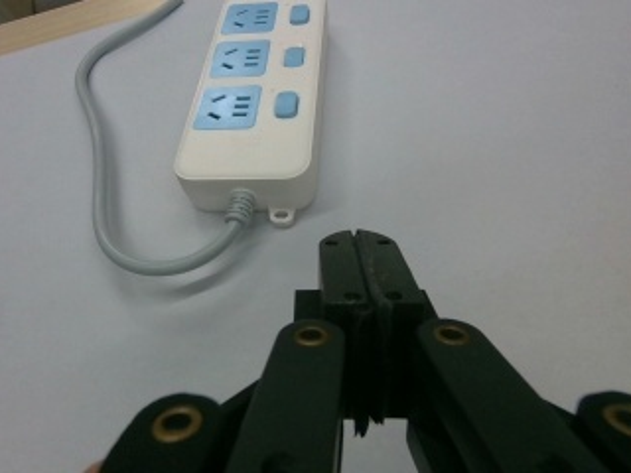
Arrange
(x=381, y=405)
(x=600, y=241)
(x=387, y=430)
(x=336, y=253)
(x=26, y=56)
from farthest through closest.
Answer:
(x=26, y=56) → (x=600, y=241) → (x=387, y=430) → (x=336, y=253) → (x=381, y=405)

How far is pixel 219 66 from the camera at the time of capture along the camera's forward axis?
25.3cm

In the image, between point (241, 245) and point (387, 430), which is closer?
point (387, 430)

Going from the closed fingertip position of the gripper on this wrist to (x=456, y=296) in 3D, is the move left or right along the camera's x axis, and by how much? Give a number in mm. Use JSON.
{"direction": "right", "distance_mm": 54}

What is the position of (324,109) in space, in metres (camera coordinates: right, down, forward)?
(0.006, -0.081, 0.271)

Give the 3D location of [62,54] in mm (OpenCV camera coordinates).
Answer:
(-195, -141, 327)

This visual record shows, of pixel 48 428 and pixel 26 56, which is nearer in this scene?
pixel 48 428

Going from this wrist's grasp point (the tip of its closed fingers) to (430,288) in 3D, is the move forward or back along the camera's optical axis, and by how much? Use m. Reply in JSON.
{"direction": "forward", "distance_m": 0.087}

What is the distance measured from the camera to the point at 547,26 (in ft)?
0.975

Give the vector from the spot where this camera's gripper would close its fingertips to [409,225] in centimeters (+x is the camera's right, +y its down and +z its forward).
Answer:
(3.7, -1.2, 10.7)

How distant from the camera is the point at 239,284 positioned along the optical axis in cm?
21.0

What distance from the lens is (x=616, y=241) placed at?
0.205 m

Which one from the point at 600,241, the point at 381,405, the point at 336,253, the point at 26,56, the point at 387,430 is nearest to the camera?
the point at 381,405

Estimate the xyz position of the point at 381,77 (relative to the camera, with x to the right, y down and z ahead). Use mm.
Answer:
(44, -105, 282)

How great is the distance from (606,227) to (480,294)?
76 millimetres

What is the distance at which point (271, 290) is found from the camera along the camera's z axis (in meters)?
0.206

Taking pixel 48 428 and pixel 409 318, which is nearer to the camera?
pixel 409 318

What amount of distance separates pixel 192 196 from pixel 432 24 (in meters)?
0.218

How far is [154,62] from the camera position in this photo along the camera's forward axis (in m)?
0.312

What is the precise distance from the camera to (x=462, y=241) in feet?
0.695

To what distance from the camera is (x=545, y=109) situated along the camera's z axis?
0.255 m

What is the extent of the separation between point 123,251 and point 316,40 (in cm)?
16.7

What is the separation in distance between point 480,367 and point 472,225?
163 mm

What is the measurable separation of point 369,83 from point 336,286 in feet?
0.728

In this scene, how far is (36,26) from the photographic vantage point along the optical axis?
39.5 cm

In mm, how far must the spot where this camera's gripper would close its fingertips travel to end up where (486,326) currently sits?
104

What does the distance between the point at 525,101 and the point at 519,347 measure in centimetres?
15.7
